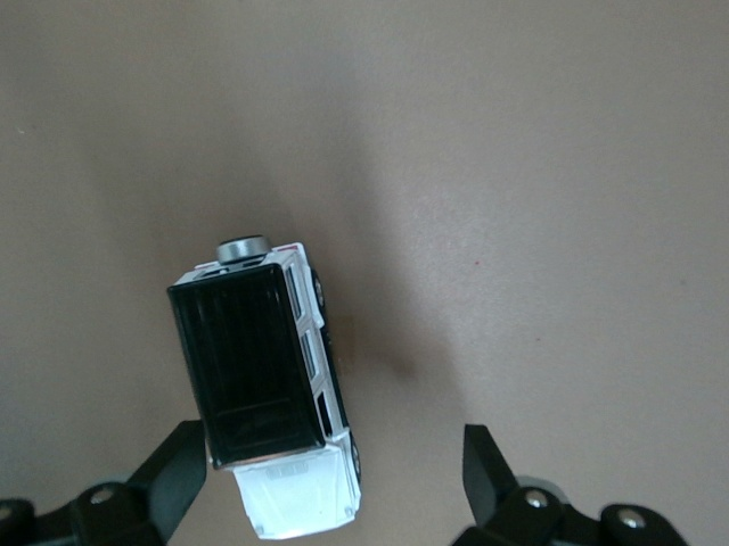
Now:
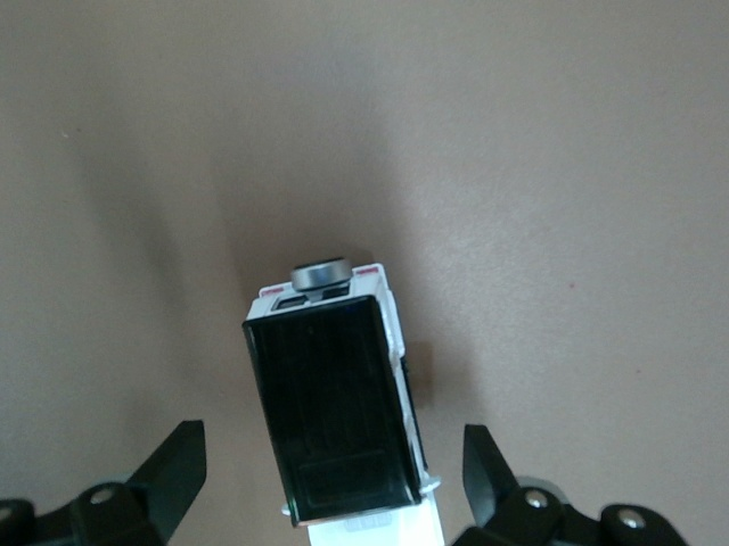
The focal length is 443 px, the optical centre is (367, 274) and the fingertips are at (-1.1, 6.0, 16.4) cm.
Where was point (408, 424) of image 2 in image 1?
[320, 381]
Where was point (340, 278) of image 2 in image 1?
[257, 252]
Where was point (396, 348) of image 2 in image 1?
[311, 315]
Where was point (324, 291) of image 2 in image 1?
[243, 264]
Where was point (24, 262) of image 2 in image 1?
out of view
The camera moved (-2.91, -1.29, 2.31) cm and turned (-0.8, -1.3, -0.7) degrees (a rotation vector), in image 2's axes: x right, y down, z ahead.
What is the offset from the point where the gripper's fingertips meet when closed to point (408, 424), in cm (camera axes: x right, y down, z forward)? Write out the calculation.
Match in image 1: (320, 381)
Lens distortion: small
Corrected for the turn = (320, 381) rotated by (0.8, 1.3, 0.7) degrees = (329, 374)
Parallax in x = 329 - 408 = -79 px
Pixels from centre = 329 - 367 = -38 px
Depth = (focal length * move right - pixels from centre * move ahead) / parallax = (443 * (-2.91) - (-38) * 2.31) / (-79) = (-1289.13 - (-87.78)) / (-79) = -1201.35 / (-79) = 15.2 cm
Right of the camera = (x - centre x) * depth / focal length = (408 - 367) * 15.2 / 443 = 1.4 cm
Down from the camera = (y - centre y) * depth / focal length = (424 - 274) * 15.2 / 443 = 5.1 cm
Offset = (right, down, depth) - fingertips = (1.4, 5.1, 15.2) - (-1.1, 6.0, 16.4) = (2.5, -0.9, -1.2) cm
Between the fingers? maybe
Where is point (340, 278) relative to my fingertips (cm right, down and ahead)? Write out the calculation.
Match in image 1: (257, 252)
Lens distortion: small
Corrected for the turn = (257, 252) rotated by (0.8, 1.3, 0.7) degrees = (268, 245)
Parallax in x = 268 - 340 = -72 px
Pixels from centre = 268 - 367 = -99 px
Depth = (focal length * move right - pixels from centre * move ahead) / parallax = (443 * (-2.91) - (-99) * 2.31) / (-72) = (-1289.13 - (-228.69)) / (-72) = -1060.44 / (-72) = 14.7 cm
Right of the camera = (x - centre x) * depth / focal length = (340 - 367) * 14.7 / 443 = -0.9 cm
Down from the camera = (y - centre y) * depth / focal length = (278 - 274) * 14.7 / 443 = 0.1 cm
Offset = (right, down, depth) - fingertips = (-0.9, 0.1, 14.7) - (-1.1, 6.0, 16.4) = (0.2, -5.9, -1.7) cm
Between the fingers? no
